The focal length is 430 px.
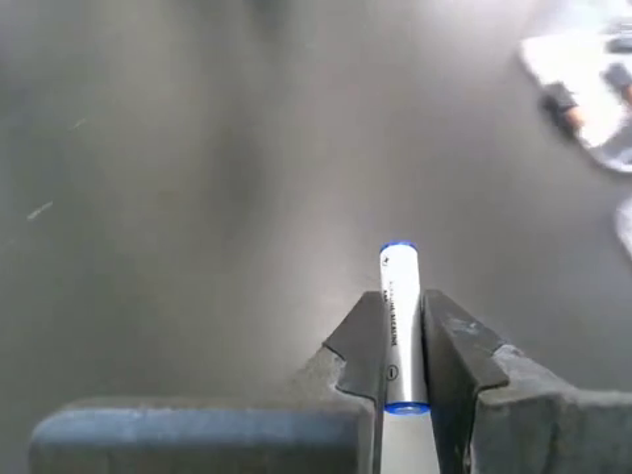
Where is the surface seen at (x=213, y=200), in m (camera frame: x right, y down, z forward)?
(-0.053, -0.019, 0.233)

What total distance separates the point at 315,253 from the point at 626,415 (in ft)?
0.633

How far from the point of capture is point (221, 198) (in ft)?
0.768

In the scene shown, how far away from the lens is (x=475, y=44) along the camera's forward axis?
0.350 metres

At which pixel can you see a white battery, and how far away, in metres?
(396,323), 0.098 metres

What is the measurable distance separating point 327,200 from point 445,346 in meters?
0.171

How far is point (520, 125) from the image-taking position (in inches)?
11.98

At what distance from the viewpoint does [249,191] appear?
0.783 ft

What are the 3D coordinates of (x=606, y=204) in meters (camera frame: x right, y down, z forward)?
(0.198, -0.022, 0.275)

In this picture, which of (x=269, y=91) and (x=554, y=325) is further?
(x=269, y=91)

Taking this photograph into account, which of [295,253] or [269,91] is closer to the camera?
[295,253]

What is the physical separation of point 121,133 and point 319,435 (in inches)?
9.73

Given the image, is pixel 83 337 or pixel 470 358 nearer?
pixel 470 358

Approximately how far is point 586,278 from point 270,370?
0.192 metres

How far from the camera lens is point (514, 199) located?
266mm

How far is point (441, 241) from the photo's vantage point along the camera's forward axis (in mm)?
241

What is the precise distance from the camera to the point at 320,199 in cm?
24.3

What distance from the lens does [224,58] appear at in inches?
11.45
